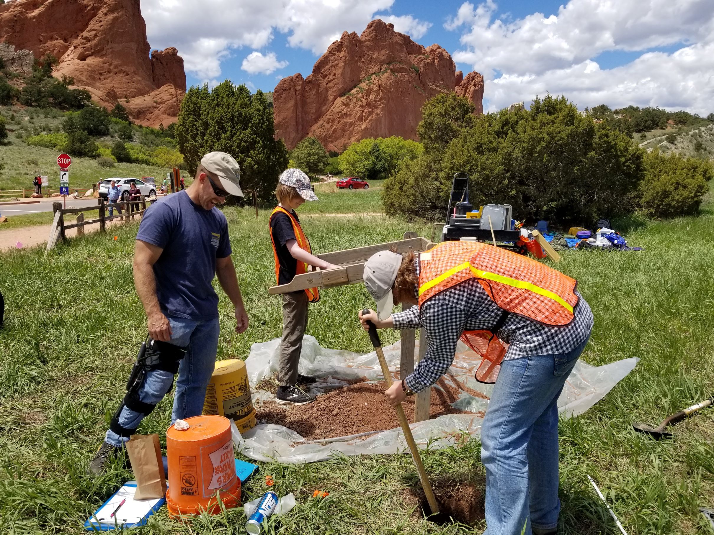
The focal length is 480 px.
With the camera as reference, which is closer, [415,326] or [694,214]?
[415,326]

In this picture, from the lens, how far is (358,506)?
259cm

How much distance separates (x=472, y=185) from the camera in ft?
43.2

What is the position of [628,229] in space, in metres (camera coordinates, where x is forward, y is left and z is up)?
(12.70, -7.17, 1.00)

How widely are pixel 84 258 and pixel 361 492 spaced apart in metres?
7.94

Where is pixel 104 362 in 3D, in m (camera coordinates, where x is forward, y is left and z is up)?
(4.37, 2.29, -0.87)

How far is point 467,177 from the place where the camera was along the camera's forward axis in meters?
10.1

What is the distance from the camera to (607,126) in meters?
13.0

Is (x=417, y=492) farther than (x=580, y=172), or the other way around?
(x=580, y=172)

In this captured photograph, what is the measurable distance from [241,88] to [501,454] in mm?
23898

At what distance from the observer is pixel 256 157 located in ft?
71.9

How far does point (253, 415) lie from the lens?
134 inches

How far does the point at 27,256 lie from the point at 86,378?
19.0ft

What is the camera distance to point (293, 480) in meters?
2.75

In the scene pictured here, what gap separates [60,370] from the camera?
421 centimetres

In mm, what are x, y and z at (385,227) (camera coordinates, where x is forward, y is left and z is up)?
(12461, -741, 1036)

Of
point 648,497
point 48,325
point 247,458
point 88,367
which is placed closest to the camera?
point 648,497

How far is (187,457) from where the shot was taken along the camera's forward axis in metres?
2.38

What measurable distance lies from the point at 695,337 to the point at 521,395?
3.41m

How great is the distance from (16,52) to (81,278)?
94542mm

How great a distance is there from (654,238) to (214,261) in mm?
11534

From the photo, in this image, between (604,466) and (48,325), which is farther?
(48,325)

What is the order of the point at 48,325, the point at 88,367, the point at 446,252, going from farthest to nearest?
the point at 48,325, the point at 88,367, the point at 446,252
